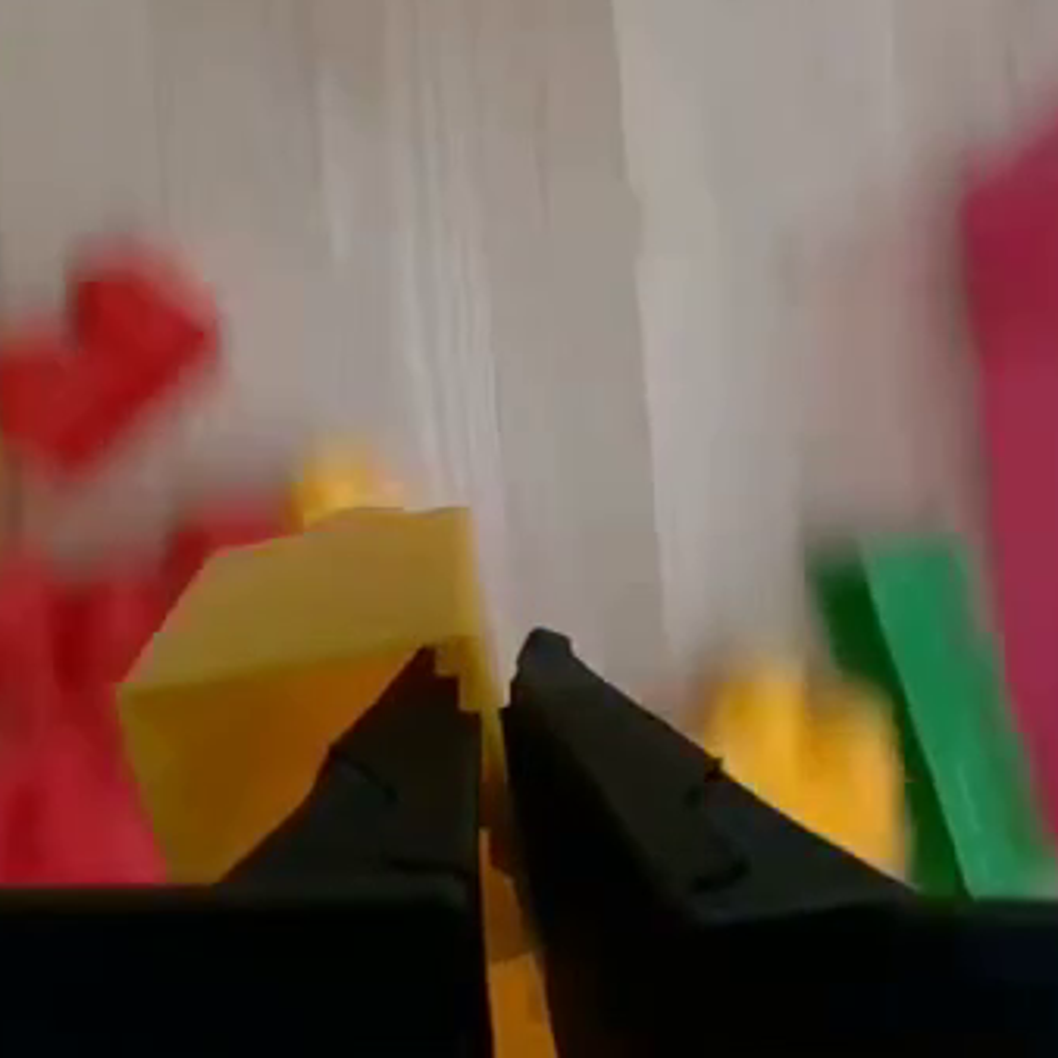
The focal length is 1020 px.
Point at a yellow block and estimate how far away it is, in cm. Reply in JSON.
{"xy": [311, 608], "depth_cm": 10.8}
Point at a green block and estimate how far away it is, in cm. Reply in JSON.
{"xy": [893, 586], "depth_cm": 29.6}
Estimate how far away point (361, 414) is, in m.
0.30
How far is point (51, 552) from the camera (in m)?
0.29
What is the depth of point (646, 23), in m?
0.31
